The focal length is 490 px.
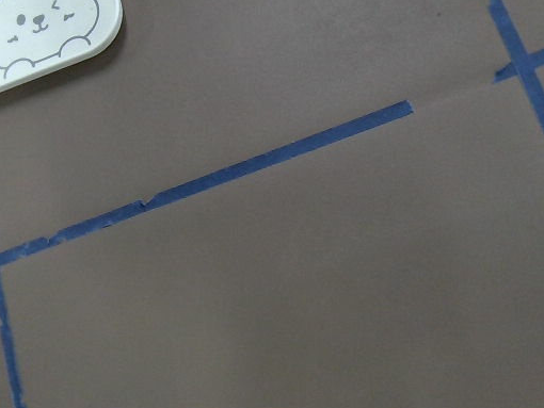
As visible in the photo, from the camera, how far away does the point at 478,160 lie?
0.311 m

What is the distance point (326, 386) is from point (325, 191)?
123 mm

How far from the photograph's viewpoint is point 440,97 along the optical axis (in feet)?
1.050

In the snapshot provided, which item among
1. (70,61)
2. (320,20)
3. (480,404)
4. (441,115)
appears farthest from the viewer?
(70,61)

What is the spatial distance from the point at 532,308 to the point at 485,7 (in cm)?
19.1

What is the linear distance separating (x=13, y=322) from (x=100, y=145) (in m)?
0.145

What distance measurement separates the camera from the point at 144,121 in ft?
1.174

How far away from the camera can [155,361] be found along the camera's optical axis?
0.335 metres

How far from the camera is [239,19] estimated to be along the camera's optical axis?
0.353 meters

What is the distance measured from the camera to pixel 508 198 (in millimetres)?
305

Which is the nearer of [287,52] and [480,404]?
[480,404]

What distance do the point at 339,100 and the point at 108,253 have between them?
0.638 ft

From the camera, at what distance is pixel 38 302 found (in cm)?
35.6

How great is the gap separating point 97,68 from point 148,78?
4.4 cm

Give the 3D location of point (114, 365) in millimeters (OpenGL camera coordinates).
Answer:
(-109, -112, -340)

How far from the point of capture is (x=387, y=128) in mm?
324

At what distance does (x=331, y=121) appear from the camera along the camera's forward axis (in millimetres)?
331

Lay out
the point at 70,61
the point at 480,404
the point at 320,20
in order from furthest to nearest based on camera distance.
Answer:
the point at 70,61 → the point at 320,20 → the point at 480,404

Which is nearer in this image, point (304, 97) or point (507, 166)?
point (507, 166)

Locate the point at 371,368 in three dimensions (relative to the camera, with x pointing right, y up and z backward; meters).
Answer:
(0.061, -0.101, -0.309)

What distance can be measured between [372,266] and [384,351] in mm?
52

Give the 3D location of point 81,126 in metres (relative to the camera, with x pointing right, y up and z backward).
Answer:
(-0.144, 0.059, -0.367)

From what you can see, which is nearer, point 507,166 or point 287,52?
point 507,166
